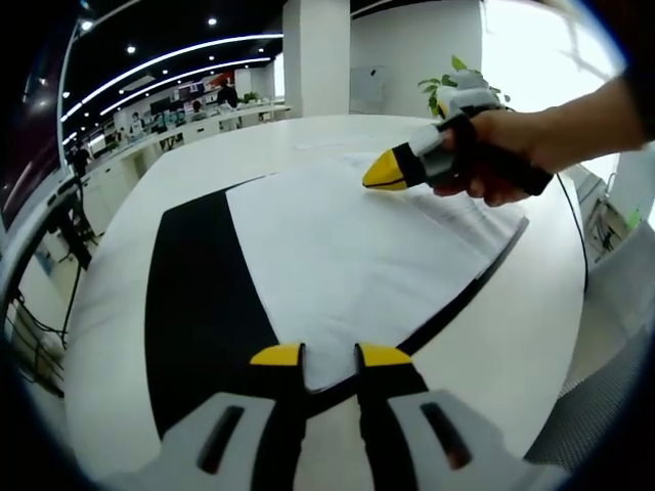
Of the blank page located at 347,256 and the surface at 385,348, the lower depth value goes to the surface at 385,348.
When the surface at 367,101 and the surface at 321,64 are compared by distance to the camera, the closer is the surface at 321,64.
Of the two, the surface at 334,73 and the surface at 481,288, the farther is the surface at 334,73.
